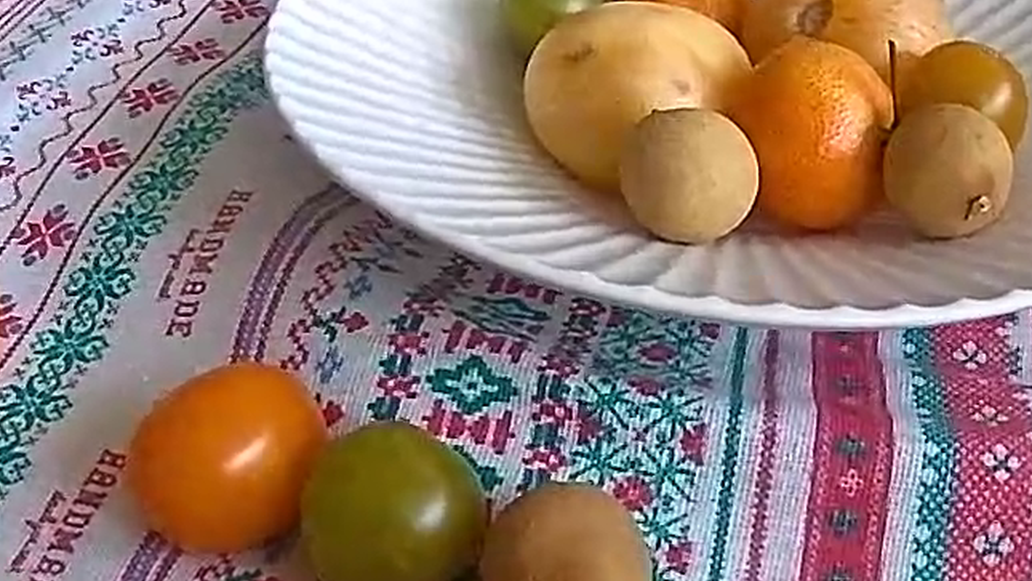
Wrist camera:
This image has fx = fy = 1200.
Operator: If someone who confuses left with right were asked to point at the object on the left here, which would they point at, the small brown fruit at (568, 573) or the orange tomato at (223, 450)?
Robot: the small brown fruit
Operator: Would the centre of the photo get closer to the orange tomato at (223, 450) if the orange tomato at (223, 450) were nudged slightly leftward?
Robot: no
